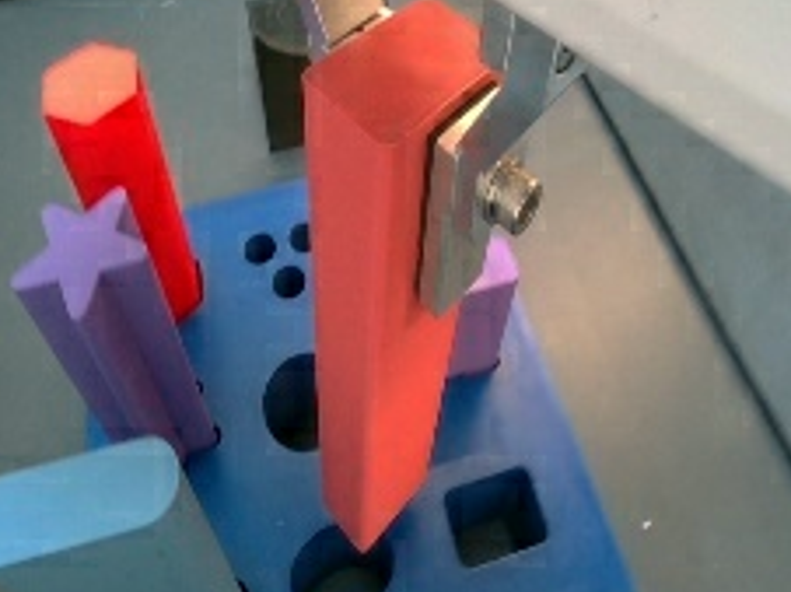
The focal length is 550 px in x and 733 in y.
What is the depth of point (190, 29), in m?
0.498
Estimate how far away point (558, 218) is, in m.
0.394
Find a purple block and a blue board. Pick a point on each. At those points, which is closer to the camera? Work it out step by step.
Purple block: pixel (96, 299), depth ≈ 17.6 cm
Blue board: pixel (488, 534), depth ≈ 29.0 cm
Comparison: 17.6 < 29.0
Answer: purple block
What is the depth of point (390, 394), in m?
0.165
